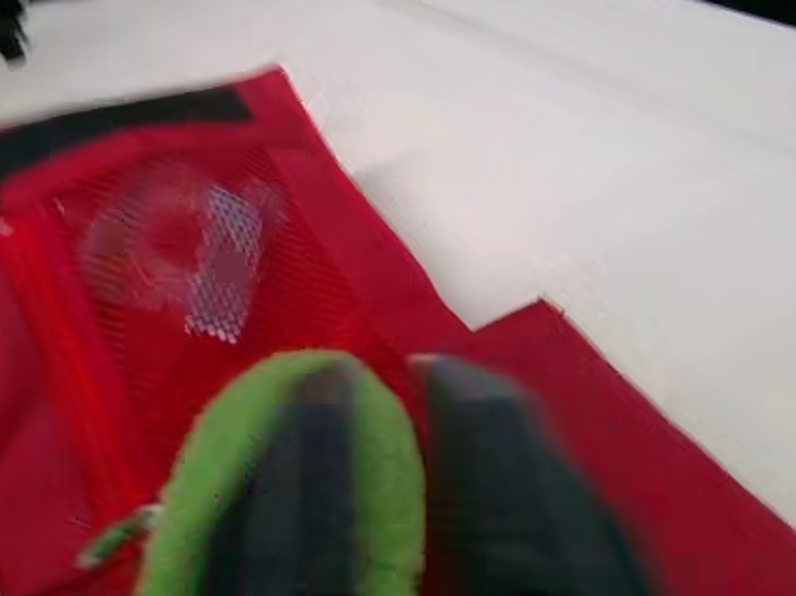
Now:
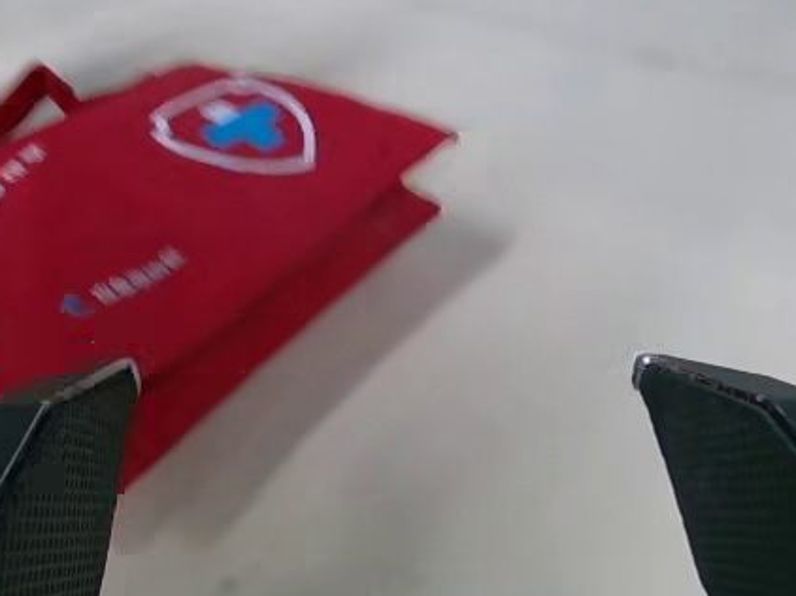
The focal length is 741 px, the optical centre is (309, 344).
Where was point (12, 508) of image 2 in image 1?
on the gripper
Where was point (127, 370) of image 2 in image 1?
on the gripper
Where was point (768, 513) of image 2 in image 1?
on the gripper
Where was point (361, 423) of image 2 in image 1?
out of view
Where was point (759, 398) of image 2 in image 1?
on the gripper
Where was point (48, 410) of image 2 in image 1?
on the gripper
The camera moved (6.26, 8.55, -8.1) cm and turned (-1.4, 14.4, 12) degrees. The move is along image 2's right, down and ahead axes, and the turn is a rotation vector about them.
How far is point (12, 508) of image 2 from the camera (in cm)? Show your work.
Same point in image 1: it moves with the camera, so can't triangulate
Estimated depth ≈ 6.4 cm
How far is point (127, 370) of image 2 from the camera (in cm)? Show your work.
Same point in image 1: it moves with the camera, so can't triangulate
Estimated depth ≈ 9.9 cm
